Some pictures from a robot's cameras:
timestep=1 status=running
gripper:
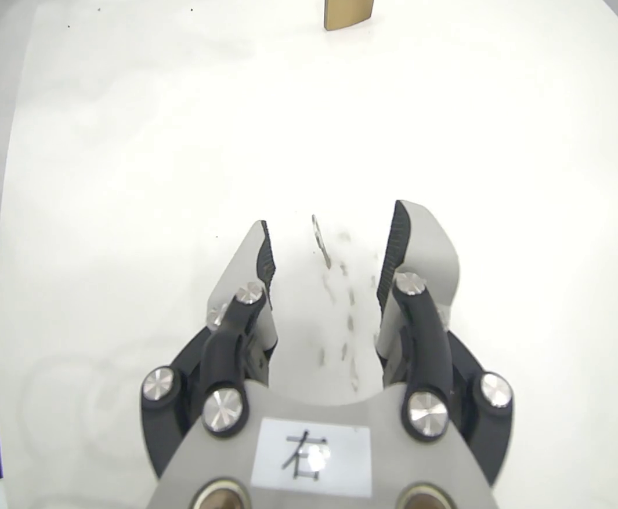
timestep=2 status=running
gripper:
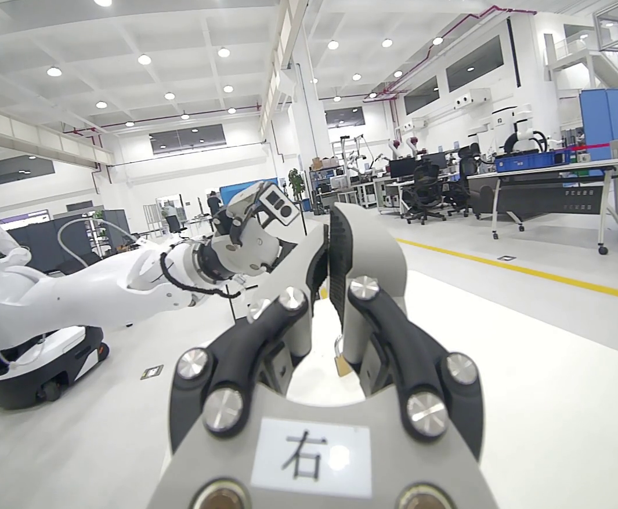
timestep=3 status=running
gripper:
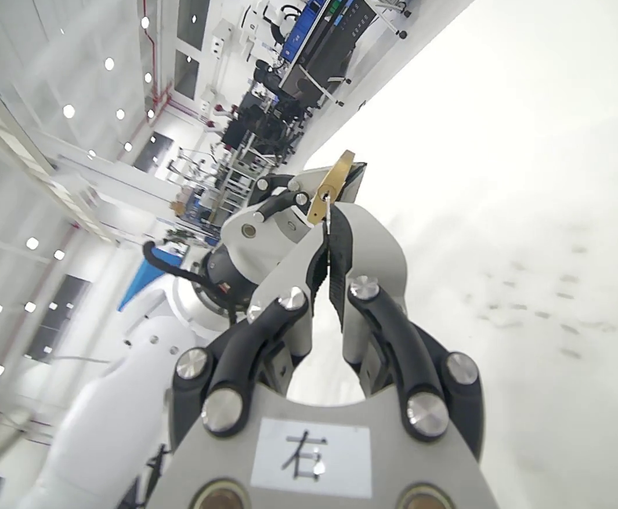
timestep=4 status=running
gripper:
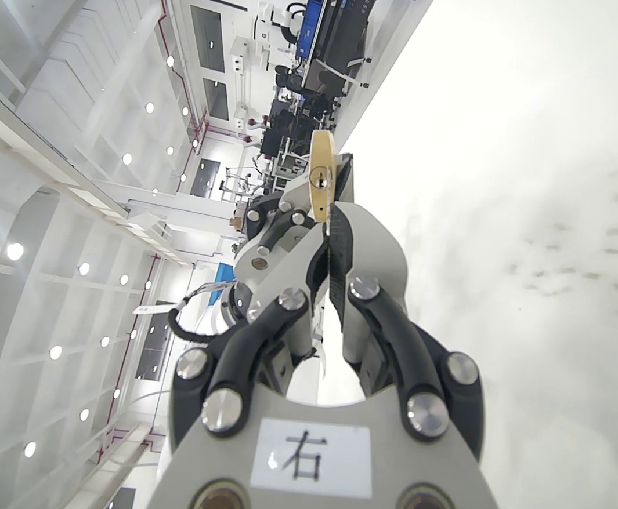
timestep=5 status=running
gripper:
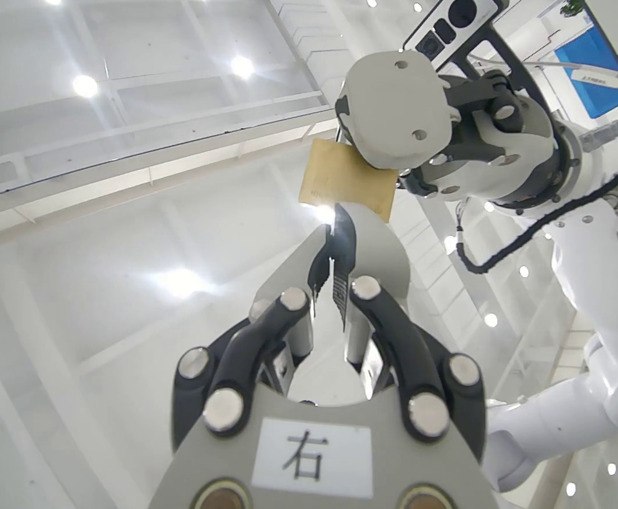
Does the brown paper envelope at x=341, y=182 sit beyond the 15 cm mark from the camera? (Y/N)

N

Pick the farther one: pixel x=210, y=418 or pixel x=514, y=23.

pixel x=514, y=23

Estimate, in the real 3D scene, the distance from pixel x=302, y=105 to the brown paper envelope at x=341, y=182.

393.0 cm

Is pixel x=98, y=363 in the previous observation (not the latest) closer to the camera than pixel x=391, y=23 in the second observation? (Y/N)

N

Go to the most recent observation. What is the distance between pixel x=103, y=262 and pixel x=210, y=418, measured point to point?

308.9 cm

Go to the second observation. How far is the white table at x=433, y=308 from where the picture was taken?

57.2 cm

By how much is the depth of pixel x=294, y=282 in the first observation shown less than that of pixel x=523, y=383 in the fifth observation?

417.6 cm

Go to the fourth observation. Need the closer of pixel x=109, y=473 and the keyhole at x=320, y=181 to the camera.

the keyhole at x=320, y=181

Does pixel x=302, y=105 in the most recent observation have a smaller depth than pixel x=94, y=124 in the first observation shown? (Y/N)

N

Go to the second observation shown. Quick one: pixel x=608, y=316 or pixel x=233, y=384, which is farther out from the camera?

pixel x=608, y=316

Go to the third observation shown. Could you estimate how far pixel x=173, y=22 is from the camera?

448.9 cm

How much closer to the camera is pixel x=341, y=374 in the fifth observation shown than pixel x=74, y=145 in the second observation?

247.4 cm

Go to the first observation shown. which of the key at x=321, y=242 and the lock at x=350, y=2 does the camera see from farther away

the lock

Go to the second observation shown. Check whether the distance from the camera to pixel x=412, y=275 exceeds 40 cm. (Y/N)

Y

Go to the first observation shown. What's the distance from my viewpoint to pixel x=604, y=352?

14.9 cm

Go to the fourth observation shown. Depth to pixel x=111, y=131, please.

380.4 cm

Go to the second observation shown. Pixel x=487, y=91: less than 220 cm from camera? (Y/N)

N

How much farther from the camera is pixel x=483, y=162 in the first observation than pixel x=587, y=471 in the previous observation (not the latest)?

5.2 cm

